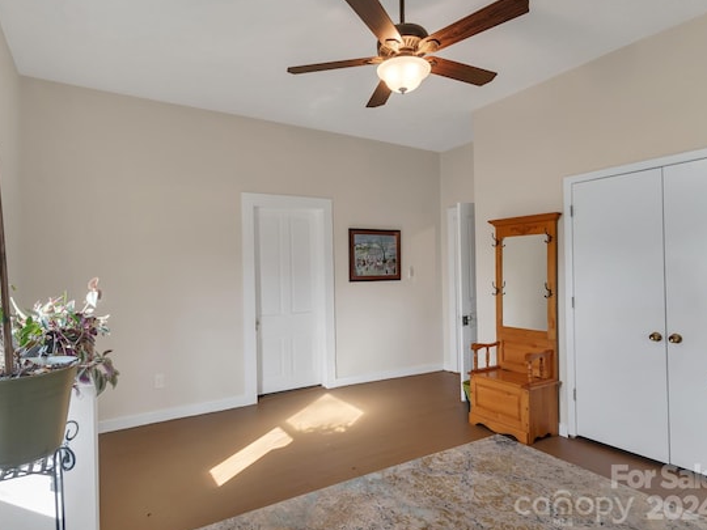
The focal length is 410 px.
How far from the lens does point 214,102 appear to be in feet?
11.7

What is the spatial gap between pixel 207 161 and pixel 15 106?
1.44 m

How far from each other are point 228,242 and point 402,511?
3.33 meters

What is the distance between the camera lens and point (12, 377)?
0.92m

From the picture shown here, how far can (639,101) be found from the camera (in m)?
2.87

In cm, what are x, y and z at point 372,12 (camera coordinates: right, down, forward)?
(8, -110, 177)

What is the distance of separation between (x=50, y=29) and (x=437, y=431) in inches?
154

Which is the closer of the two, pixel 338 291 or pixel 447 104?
pixel 447 104

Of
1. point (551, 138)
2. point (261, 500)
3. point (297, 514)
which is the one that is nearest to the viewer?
point (297, 514)

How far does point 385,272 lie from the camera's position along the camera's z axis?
4.87 metres

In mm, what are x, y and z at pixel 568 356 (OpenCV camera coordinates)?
(1660, 710, 3280)

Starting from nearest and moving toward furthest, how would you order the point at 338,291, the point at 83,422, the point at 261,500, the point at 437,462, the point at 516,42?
1. the point at 437,462
2. the point at 83,422
3. the point at 261,500
4. the point at 516,42
5. the point at 338,291

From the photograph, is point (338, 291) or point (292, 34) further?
point (338, 291)

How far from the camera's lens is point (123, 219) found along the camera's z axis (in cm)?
334

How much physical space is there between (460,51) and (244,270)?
2.59 metres

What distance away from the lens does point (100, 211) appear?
325 centimetres

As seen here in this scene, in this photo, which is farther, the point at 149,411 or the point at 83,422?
the point at 149,411

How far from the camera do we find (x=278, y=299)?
14.1ft

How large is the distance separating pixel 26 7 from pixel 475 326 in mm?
4401

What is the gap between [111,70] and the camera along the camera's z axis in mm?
2920

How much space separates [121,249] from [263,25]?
214 centimetres

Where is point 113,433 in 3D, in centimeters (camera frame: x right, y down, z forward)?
(-197, 138, 322)

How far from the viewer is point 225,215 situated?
3.82 m
